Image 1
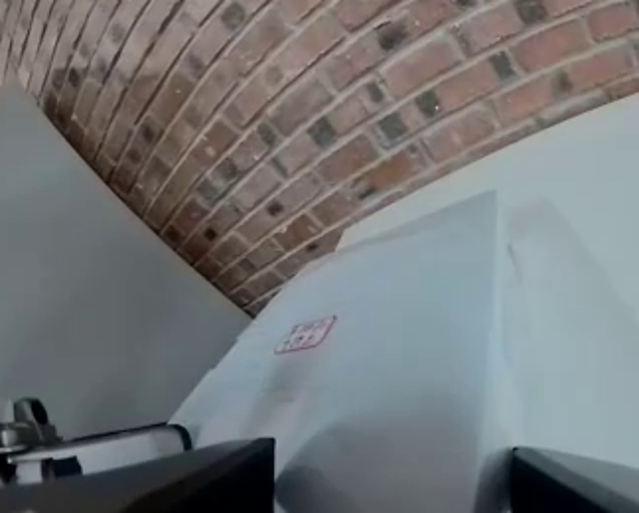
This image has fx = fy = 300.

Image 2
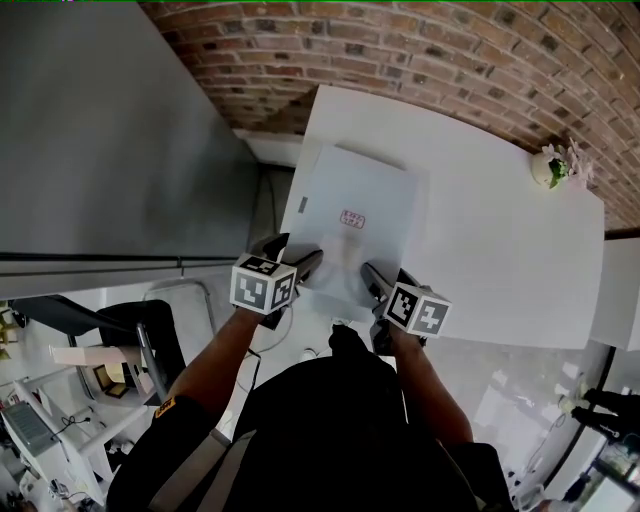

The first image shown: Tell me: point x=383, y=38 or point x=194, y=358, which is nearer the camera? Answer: I'd say point x=383, y=38.
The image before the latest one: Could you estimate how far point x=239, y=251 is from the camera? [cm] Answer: Approximately 70.6 cm.
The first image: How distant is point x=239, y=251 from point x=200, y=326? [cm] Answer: The distance is about 18.9 cm.
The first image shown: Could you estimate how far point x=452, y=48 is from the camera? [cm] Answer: Looks like 35.0 cm.
